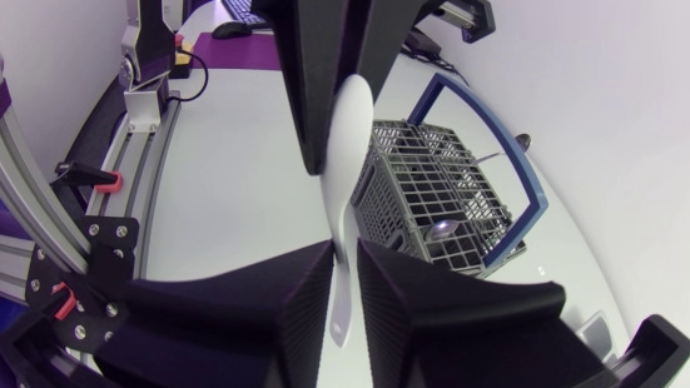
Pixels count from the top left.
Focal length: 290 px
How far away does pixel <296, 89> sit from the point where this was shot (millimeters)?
I'd estimate 88 millimeters.
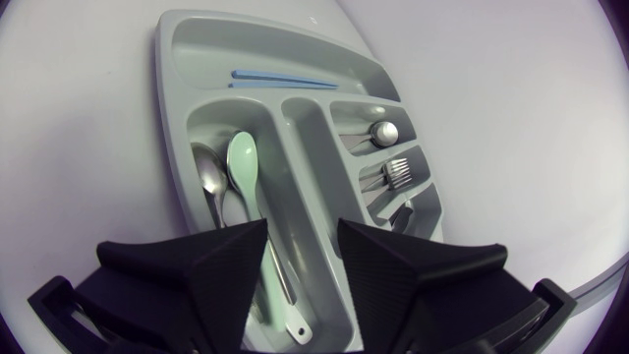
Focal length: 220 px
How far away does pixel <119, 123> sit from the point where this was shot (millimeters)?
I'd estimate 103 millimeters.
